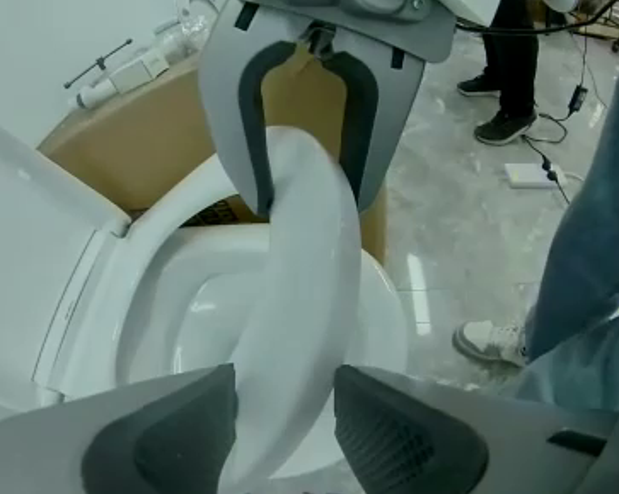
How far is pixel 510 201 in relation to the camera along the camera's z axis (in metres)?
0.815

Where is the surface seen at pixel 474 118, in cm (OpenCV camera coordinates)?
(81.0, -61.4, 107.0)

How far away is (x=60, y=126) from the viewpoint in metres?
0.463

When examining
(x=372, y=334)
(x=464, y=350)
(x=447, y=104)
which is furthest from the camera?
(x=447, y=104)

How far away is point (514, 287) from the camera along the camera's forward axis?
2.206 feet

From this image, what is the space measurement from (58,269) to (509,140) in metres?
1.518

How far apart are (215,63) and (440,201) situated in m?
0.935

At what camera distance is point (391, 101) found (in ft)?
0.353

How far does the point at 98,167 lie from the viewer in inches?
14.88

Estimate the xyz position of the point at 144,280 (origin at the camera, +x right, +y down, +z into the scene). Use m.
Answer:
(-0.290, 0.060, 0.401)

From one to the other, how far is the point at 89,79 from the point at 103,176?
0.476 m

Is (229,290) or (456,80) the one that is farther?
(456,80)

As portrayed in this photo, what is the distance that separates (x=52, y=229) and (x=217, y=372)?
47.3cm

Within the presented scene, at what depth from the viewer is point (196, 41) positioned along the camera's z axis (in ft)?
1.367

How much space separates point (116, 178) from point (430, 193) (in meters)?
0.952

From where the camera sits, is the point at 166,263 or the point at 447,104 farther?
the point at 447,104

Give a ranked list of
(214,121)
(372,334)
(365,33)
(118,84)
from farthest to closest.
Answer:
(118,84) > (372,334) > (214,121) > (365,33)

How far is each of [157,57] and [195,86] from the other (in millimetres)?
264

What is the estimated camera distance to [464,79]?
1264 millimetres

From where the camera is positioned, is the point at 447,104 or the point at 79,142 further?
the point at 447,104

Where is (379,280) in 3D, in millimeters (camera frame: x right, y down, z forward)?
(81, 39, 296)

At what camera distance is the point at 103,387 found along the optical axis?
1.001ft

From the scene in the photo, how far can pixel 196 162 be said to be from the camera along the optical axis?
368 millimetres
